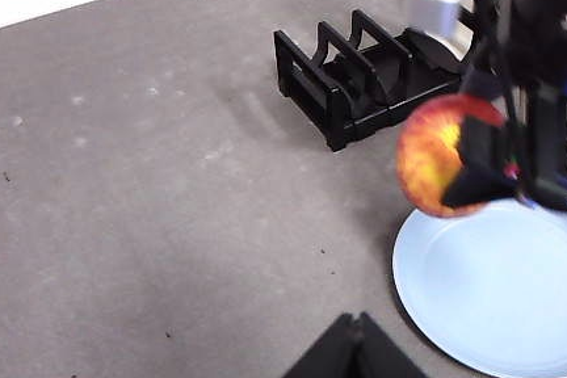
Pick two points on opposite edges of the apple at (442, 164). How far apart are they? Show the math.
Actual size ≈ 8.4 cm
Edges: (431, 214), (460, 93)
Apparent size = sqrt((460 - 431)^2 + (214 - 93)^2) = 124 px
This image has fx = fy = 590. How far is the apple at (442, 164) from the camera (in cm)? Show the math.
Distance = focal length * actual size / apparent size = 590 * 8.4 / 124 = 40.0 cm
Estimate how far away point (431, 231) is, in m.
0.529
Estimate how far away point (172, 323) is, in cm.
48.1
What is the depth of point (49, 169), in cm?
59.3
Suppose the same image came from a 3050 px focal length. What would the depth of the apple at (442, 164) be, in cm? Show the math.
Distance = focal length * actual size / apparent size = 3050 * 8.4 / 124 = 206.6 cm
